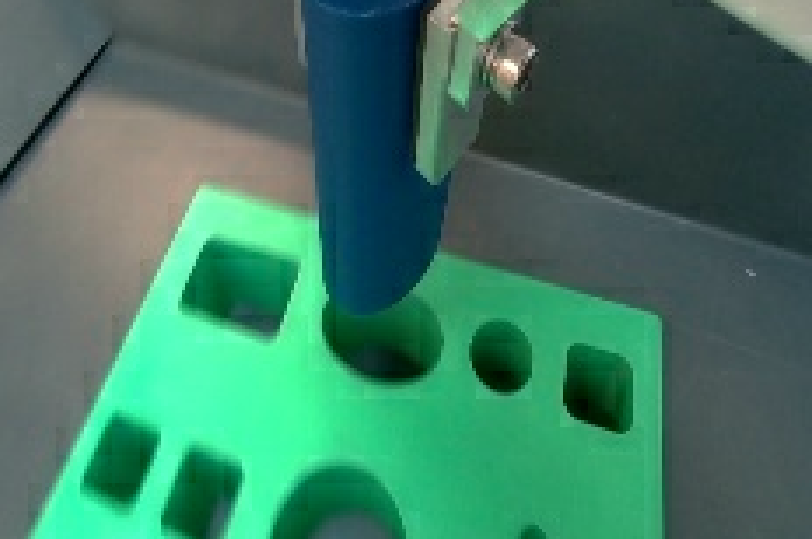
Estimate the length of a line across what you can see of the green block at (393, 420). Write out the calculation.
Physical size ≈ 23.8 cm
Edges: (89, 420), (659, 420)
Size in pixels = 659 - 89 = 570 px
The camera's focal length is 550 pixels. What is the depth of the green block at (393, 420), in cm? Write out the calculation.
Depth = focal length × physical size / size in pixels = 550 × 23.8 / 570 = 23.0 cm
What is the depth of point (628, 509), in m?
0.200
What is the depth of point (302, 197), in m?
0.351
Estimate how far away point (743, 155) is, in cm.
28.7
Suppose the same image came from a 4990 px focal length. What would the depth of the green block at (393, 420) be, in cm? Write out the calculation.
Depth = focal length × physical size / size in pixels = 4990 × 23.8 / 570 = 208.4 cm
